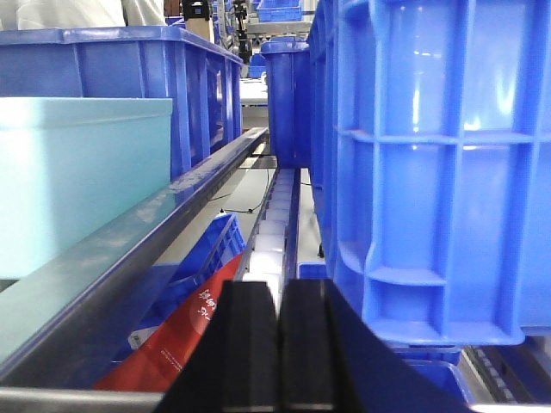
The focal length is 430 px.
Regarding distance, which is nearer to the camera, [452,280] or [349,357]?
[349,357]

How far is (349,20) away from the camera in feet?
0.634

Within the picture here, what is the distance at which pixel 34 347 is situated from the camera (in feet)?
0.590

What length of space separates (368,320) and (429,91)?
106 mm

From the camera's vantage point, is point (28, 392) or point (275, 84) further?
point (275, 84)

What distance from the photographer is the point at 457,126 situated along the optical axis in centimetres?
17.4

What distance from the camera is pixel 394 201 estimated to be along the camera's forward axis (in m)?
0.188

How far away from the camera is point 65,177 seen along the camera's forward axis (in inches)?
10.40

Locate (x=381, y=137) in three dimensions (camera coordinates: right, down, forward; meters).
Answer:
(0.045, -0.023, 0.180)

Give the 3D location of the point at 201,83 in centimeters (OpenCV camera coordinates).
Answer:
(-9.6, -14.4, 55.8)

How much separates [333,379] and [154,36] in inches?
17.47

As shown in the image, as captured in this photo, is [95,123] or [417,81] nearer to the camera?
[417,81]

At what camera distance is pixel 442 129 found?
0.574 ft

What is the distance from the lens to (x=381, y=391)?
69mm

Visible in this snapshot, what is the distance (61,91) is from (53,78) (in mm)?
15

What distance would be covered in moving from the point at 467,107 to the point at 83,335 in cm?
20.6

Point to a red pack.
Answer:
(189, 335)

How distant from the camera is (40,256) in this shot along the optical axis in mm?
253
